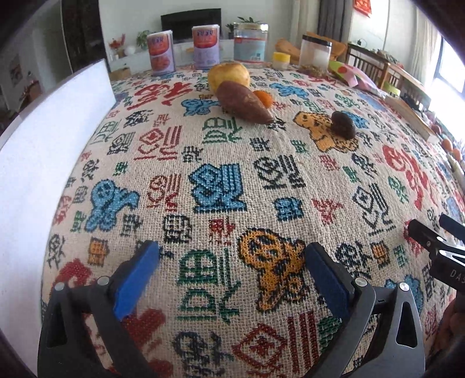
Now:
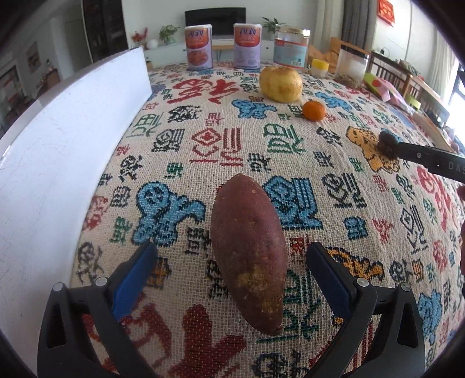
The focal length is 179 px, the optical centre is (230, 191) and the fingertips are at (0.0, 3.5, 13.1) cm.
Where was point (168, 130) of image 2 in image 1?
[122, 134]
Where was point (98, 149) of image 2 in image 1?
[64, 157]
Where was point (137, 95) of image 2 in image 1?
[100, 105]
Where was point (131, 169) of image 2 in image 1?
[90, 171]
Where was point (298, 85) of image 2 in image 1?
[244, 78]
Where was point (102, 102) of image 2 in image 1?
[67, 116]
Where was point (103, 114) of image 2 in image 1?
[68, 126]
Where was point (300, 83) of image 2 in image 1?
[246, 76]
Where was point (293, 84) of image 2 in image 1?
[238, 78]
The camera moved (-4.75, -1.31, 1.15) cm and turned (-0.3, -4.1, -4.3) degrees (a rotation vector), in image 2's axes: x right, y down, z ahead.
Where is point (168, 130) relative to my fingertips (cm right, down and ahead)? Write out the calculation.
In image 1: (122, 134)
Lens distortion: too large to triangulate
Estimated depth ≈ 18.9 cm
Right of the camera ≈ -7.2 cm
Down from the camera ≈ -7.1 cm
Offset = (right, down, depth) - fingertips = (-7.2, -7.1, 18.9) - (0.0, 3.5, 13.1) = (-7.2, -10.6, 5.8) cm
Between the fingers? no
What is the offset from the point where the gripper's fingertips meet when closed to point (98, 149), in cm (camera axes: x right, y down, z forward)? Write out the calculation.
In image 1: (64, 157)
Lens distortion: too large to triangulate
Estimated depth ≈ 14.1 cm
Right of the camera ≈ -13.4 cm
Down from the camera ≈ -4.2 cm
Offset = (right, down, depth) - fingertips = (-13.4, -4.2, 14.1) - (0.0, 3.5, 13.1) = (-13.4, -7.7, 1.0) cm
Between the fingers? no
